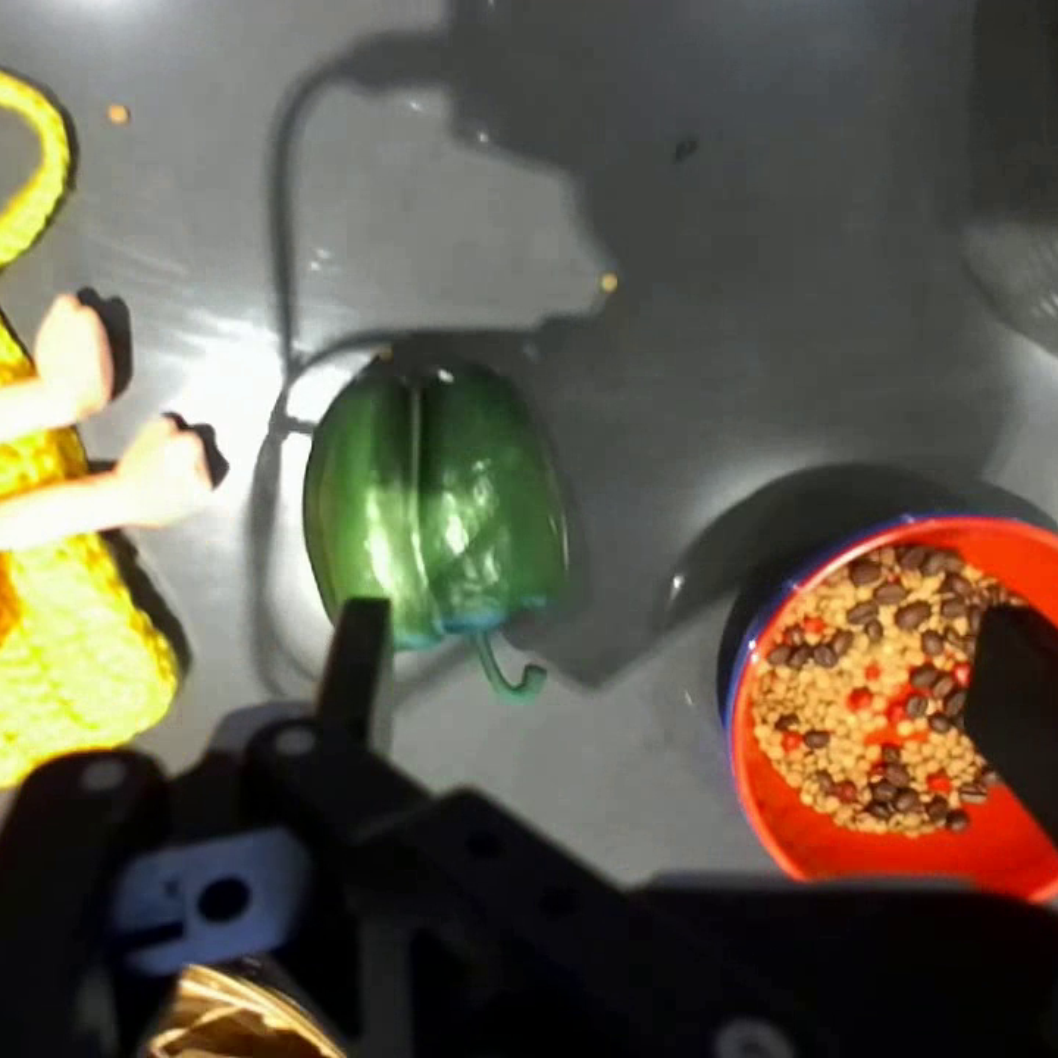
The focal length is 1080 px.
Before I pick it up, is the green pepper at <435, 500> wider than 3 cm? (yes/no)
Yes.

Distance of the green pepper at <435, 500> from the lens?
About 11.2 in.

